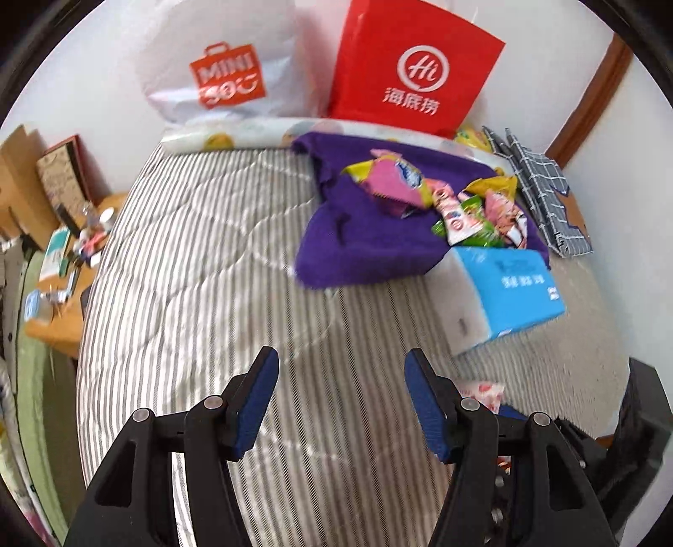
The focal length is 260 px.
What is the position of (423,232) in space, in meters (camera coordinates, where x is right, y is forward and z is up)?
(0.097, 0.289, 0.063)

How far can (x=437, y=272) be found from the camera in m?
0.236

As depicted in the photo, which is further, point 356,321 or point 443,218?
point 443,218

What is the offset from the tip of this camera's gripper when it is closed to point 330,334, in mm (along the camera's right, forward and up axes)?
(-8, 79, -5)

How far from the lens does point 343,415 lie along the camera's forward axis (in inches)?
6.95

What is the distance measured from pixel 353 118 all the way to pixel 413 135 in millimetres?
102

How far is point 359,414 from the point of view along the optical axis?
0.179 metres

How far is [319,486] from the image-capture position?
145mm

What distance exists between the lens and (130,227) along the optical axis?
216 mm

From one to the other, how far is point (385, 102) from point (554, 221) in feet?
1.224

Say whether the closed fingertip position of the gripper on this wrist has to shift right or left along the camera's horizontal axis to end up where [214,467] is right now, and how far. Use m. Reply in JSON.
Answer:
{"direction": "left", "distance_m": 0.031}

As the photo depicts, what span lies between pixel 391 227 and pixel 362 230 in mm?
35

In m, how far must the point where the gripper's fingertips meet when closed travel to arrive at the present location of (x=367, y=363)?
0.081

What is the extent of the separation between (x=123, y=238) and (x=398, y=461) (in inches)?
13.60

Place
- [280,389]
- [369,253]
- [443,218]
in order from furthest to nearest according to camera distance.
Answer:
1. [443,218]
2. [369,253]
3. [280,389]

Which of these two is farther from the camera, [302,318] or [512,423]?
[302,318]

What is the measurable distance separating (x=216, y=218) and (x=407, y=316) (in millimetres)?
218

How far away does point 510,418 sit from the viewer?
68mm

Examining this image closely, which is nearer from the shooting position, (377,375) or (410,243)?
(377,375)

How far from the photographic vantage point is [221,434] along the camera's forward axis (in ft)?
0.205

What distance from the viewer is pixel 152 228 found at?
22.3 cm

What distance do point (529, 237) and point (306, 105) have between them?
0.391 m

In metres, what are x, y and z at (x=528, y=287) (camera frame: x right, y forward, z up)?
(0.186, 0.207, -0.001)

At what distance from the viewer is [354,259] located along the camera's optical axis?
0.689ft

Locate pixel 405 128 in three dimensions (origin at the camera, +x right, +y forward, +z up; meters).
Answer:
(0.112, 0.380, 0.273)

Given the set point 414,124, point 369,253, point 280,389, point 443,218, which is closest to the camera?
point 280,389

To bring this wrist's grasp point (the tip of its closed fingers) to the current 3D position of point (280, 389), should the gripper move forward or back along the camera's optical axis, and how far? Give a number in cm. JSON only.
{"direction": "forward", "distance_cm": 4.8}
